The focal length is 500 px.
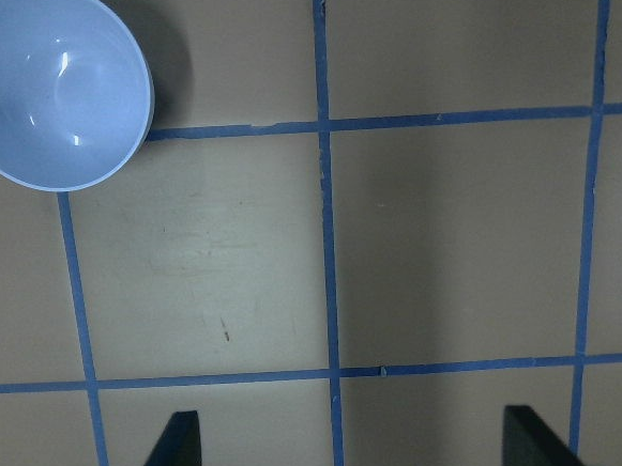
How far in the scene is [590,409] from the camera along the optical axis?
0.49 m

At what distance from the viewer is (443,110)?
43.8 cm

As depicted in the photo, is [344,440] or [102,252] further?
[344,440]

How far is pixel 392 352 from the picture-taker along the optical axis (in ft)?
1.58

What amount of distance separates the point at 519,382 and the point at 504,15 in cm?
34.1

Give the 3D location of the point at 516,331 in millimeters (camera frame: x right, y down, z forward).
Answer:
(198, 96, 479)

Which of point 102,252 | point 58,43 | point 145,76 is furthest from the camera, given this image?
point 102,252

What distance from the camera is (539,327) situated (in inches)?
18.81

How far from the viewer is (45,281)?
0.47 meters

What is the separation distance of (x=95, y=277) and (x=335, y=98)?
0.28 meters

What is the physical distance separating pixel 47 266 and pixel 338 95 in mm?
311

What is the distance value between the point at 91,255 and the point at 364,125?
0.28 meters

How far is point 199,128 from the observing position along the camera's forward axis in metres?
0.44

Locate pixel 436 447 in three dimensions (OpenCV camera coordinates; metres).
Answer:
(0.128, 0.219, 0.503)

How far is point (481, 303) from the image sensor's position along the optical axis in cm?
47.3

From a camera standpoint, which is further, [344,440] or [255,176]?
[344,440]

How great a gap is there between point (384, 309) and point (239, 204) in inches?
6.68

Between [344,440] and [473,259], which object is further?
[344,440]

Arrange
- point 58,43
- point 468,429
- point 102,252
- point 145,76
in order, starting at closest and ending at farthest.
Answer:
point 145,76 → point 58,43 → point 102,252 → point 468,429

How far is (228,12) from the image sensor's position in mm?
421

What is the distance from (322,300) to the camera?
1.547ft

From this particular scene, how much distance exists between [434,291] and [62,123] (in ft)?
1.20

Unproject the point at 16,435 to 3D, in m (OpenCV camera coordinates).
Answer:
(-0.299, 0.206, 0.497)
